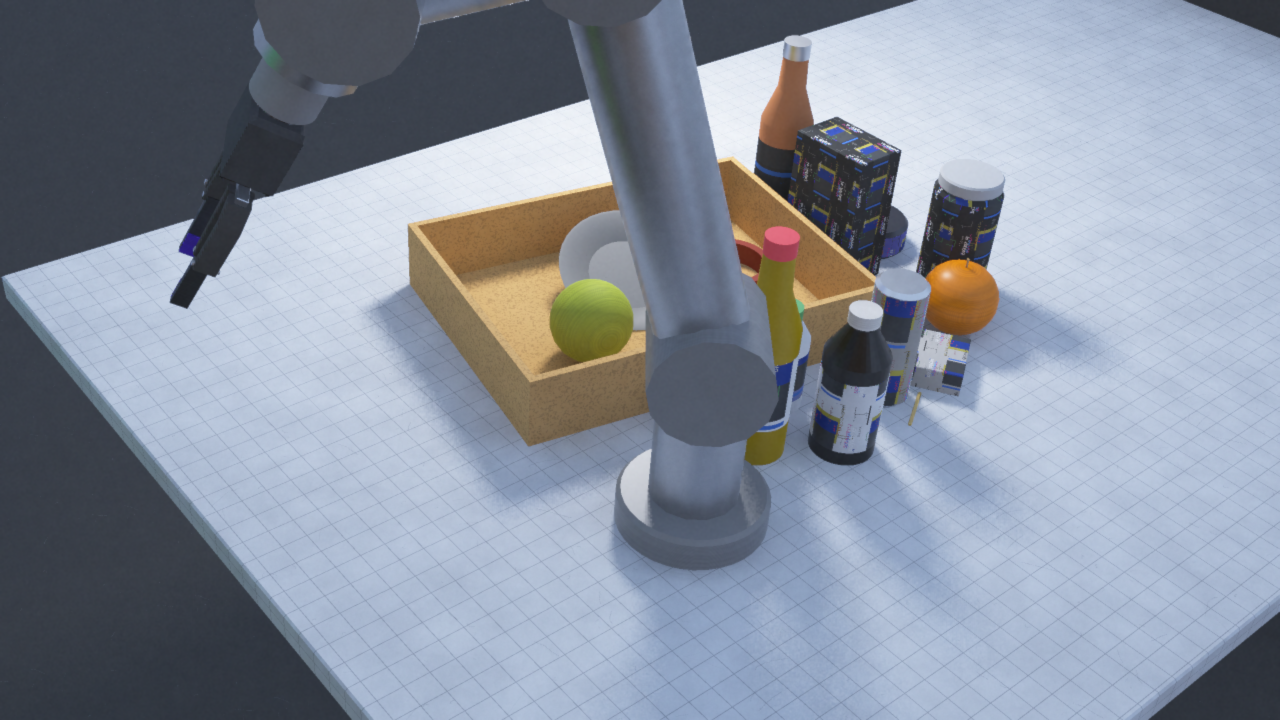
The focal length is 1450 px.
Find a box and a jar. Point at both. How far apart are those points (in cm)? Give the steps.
Box: pixel (940, 362), depth ≈ 145.4 cm
Jar: pixel (962, 214), depth ≈ 152.1 cm
Gap across the image ≈ 16.0 cm
Depth gap = 152.1 − 145.4 = 6.7 cm
Total distance = √(gap across the image² + depth gap²) = √(16.0² + 6.7²) = 17.3 cm
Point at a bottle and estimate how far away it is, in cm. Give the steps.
Pixel: (851, 388)
Opposite edges: (818, 376), (886, 389)
Span in the image = √((886 − 818)² + (389 − 376)²) = 69 px
Real span ≈ 6.2 cm
Distance = focal length × real span ÷ span in the image = 1450 × 6.2 ÷ 69 = 130.3 cm
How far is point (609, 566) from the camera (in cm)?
122.3
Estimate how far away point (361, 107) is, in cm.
357.3
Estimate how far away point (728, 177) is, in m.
1.68
